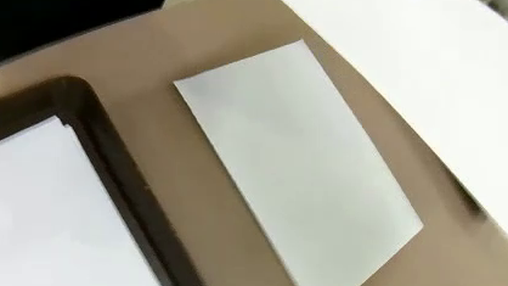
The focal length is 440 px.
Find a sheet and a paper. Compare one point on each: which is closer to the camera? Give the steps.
Sheet: pixel (11, 261), depth ≈ 33.8 cm
Paper: pixel (332, 211), depth ≈ 48.6 cm
Depths: 33.8 < 48.6
Closer: sheet
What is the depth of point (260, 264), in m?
0.43
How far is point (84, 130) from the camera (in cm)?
39.7
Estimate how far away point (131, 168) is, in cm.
38.6
